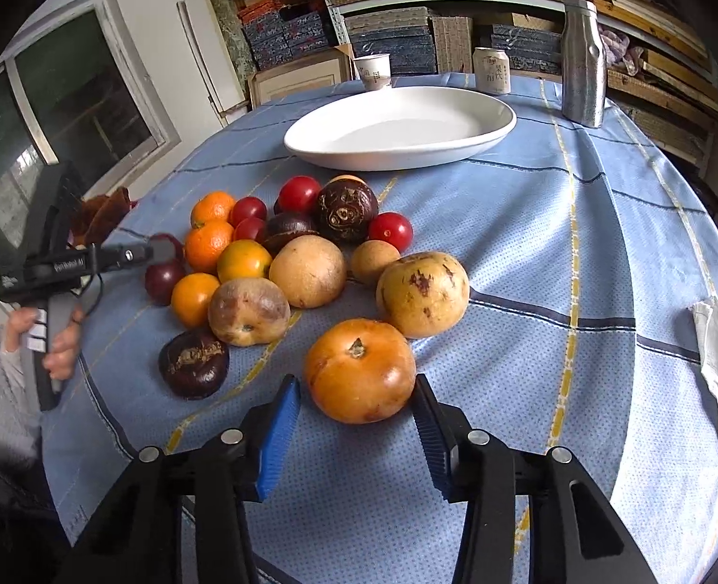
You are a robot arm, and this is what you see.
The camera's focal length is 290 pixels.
Find an orange persimmon-like fruit. Give the pixel, then the depth in m. -> (x=359, y=369), 0.098 m
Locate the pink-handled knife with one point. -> The camera can't see the pink-handled knife from here.
More than 1.7 m between the camera and the surface at (x=169, y=134)? Return a boolean. -> False
the depth at the white oval dish at (x=402, y=122)? Reply in plain English. -> From the viewpoint of this photo, the white oval dish at (x=402, y=122) is 0.315 m away.
